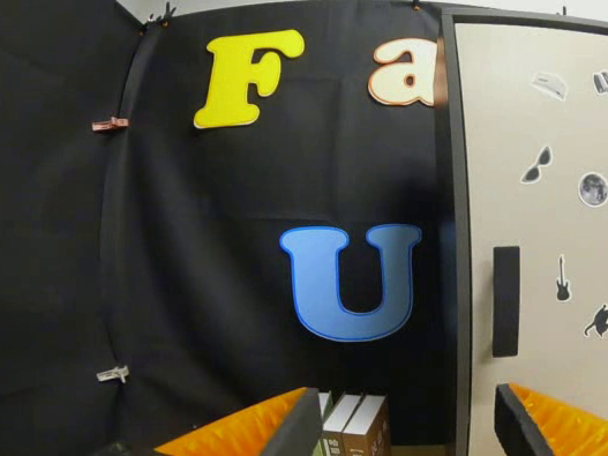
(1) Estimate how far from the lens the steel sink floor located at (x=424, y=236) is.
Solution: not in this picture
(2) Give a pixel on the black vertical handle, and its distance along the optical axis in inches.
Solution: (x=504, y=300), 14.1 inches
